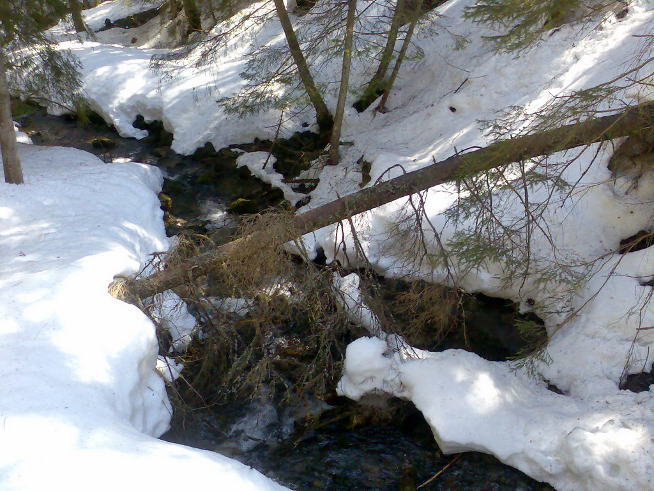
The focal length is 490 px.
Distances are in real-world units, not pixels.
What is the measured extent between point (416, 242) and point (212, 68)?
7.80m

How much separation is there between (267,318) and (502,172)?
9.82 ft

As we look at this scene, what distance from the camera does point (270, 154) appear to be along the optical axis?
32.2 ft

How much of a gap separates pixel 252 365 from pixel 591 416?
3.52 meters

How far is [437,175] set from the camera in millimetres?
5246

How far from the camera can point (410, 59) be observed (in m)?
9.61

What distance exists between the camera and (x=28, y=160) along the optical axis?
9.21m

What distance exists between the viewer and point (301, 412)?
5.49 m

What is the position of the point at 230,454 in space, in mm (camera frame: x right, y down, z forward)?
(-979, 2117, 4984)

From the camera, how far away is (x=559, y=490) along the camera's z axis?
440 cm

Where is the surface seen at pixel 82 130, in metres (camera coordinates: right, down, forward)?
(-5.73, -2.68, 11.52)

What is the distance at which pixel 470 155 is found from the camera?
5.06 m

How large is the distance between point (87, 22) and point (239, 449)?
58.5 ft

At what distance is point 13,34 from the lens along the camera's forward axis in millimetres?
7504

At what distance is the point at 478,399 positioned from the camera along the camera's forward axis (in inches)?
193

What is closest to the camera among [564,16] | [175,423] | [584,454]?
[584,454]

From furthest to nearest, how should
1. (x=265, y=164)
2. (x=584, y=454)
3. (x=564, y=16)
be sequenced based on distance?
(x=265, y=164) → (x=564, y=16) → (x=584, y=454)

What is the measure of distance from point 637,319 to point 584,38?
5.42 m

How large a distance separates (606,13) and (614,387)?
20.2 feet

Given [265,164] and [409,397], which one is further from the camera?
[265,164]

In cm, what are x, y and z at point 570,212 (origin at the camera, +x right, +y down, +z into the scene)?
(302, -41, 612)

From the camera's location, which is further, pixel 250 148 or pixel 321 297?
pixel 250 148

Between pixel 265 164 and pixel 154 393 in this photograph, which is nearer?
pixel 154 393
